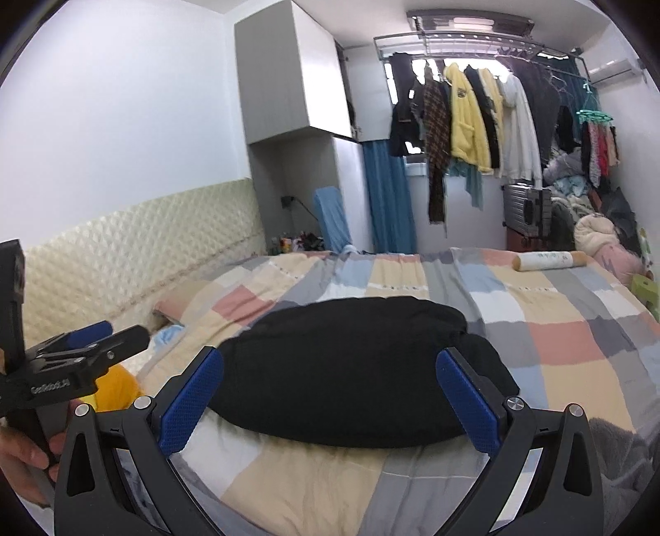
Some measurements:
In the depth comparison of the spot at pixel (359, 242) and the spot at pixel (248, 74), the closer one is the spot at pixel (248, 74).
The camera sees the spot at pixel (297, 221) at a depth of 1.9 m.
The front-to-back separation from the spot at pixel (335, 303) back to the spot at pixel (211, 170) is 0.7 m.
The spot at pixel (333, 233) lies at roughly 1.5 m from the camera.
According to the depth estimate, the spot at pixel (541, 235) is 1.4 m from the camera.
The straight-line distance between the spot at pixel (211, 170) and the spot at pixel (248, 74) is 0.7 m.
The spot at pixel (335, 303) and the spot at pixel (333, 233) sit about 1.0 m from each other.
